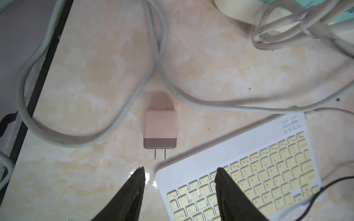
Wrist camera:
Operator: Lateral offset, tool tip to the adapter at (160, 130)?
a: left by 21 mm
b: right by 21 mm
Robot: a
Operator: How deep is the adapter at (160, 130) relative to the fingertips, in the gripper's pointing direction?
a: 56 mm
b: 212 mm
c: 109 mm
d: 412 mm
Robot: a
